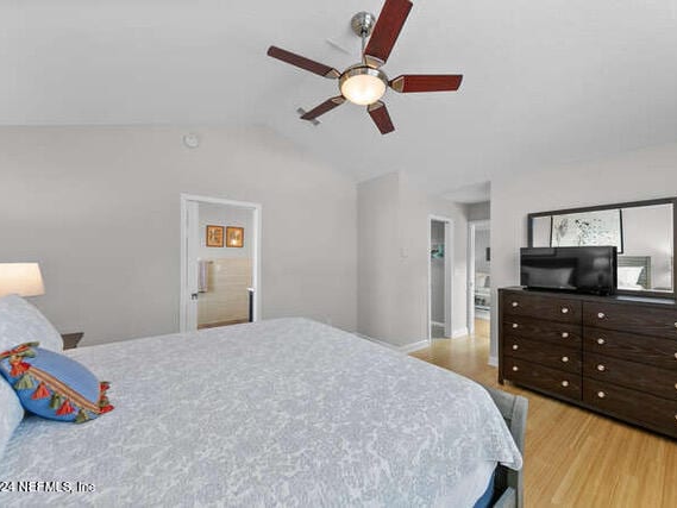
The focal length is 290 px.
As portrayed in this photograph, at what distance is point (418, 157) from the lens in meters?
3.43

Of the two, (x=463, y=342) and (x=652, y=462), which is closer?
(x=652, y=462)

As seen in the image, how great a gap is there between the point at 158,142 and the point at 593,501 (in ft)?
14.2

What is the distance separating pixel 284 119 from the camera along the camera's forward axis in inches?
136

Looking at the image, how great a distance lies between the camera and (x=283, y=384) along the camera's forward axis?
1279 millimetres

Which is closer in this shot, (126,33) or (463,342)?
(126,33)

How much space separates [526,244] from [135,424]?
3.44 metres

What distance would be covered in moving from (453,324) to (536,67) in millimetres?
3550

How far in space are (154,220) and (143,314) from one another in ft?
3.09

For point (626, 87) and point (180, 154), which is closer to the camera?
point (626, 87)

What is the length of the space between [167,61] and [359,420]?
8.84ft

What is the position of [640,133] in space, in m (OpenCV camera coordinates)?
(2.43, -0.97, 2.25)

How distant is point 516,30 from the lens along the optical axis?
1802 mm

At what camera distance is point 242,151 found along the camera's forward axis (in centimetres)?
354

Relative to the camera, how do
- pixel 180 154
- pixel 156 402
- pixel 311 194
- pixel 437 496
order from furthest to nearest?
pixel 311 194, pixel 180 154, pixel 156 402, pixel 437 496

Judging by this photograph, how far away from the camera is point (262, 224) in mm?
3657

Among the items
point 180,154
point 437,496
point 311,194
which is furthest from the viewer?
point 311,194

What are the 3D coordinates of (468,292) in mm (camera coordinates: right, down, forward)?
(2111, 615, 4655)

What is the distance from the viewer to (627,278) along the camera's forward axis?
2.42m

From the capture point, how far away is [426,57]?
7.01 ft

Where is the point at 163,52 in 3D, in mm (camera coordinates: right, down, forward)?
(-1230, -1422, 2130)

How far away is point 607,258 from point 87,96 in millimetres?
4436

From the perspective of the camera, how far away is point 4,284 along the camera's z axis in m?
2.00
